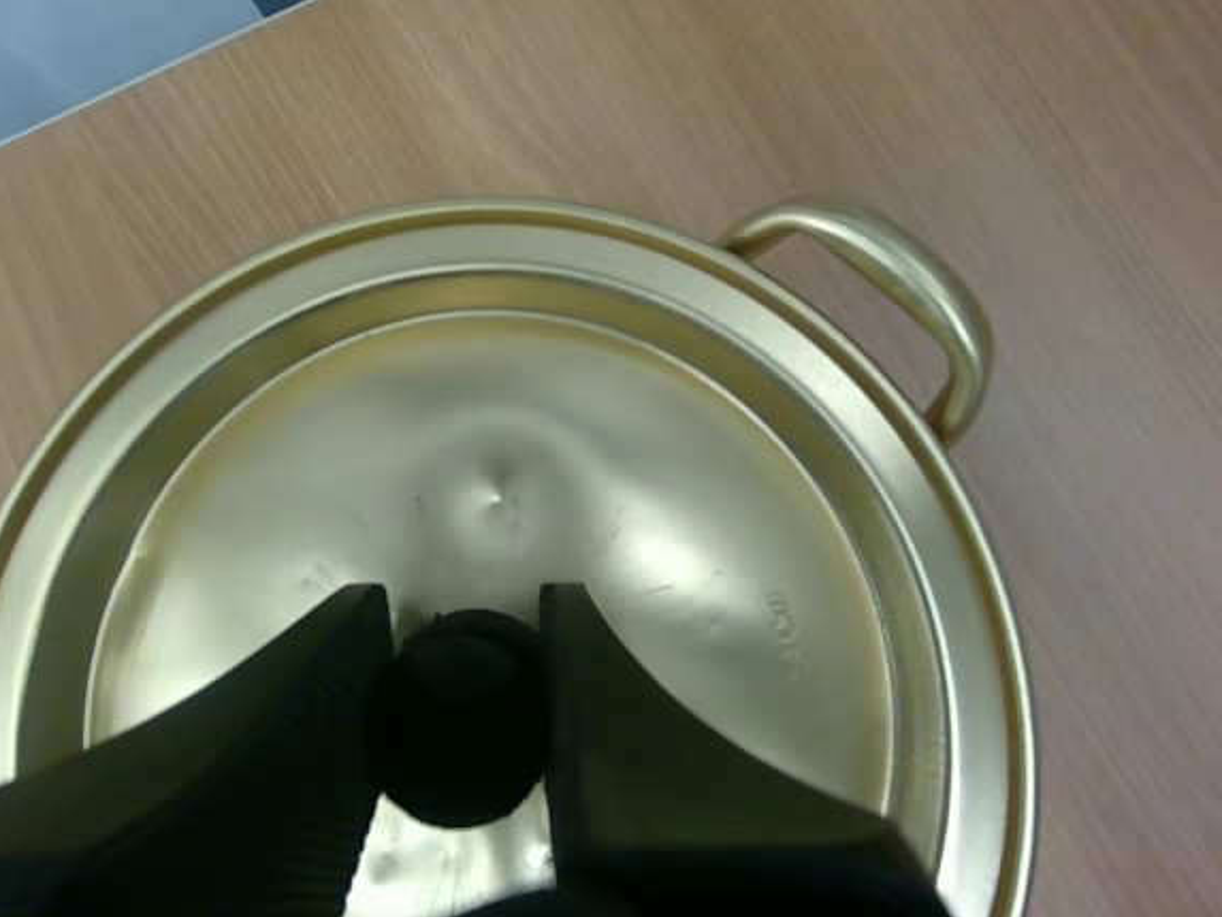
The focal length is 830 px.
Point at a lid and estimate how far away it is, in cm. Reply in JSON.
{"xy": [480, 401], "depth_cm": 14.5}
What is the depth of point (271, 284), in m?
0.139
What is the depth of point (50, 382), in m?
0.230
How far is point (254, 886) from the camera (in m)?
0.078
